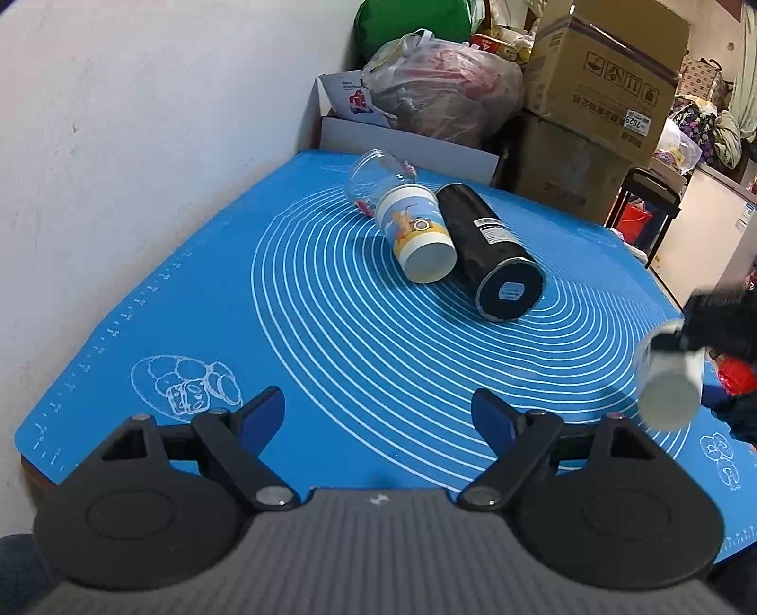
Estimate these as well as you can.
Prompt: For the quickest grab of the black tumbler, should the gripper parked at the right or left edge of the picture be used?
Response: right

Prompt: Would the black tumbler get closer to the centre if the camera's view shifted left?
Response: no

